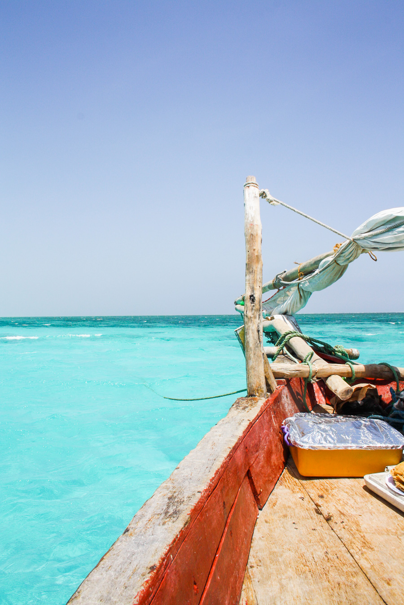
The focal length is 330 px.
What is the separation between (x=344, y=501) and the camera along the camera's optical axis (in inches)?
91.0

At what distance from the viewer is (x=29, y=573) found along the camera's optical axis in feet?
11.4

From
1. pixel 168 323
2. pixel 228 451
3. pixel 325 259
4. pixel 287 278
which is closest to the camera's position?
pixel 228 451

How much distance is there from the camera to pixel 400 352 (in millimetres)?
18250

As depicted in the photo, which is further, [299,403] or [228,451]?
[299,403]

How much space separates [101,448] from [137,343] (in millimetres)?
17685

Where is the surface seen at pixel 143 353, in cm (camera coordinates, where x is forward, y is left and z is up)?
(1889, 336, -297)

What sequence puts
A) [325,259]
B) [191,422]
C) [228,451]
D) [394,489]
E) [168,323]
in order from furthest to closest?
[168,323] > [191,422] > [325,259] > [394,489] > [228,451]

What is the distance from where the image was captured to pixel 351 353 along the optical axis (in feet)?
16.7

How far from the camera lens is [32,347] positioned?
850 inches

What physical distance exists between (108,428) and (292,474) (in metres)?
5.73

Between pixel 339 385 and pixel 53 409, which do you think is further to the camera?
pixel 53 409

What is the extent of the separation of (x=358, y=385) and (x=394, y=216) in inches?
73.7

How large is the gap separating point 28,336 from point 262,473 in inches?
1250

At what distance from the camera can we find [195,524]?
4.39 ft

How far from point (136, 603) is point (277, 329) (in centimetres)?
528

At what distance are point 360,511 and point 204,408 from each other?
7.21 meters

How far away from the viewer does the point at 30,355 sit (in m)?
17.9

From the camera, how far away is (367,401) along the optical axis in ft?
11.7

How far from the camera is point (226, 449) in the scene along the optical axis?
1901 mm

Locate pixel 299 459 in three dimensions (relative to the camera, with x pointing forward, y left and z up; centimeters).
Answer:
(264, -79, -127)

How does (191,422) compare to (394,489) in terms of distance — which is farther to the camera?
(191,422)

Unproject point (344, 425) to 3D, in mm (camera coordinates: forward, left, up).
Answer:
(2775, -1213, -1046)
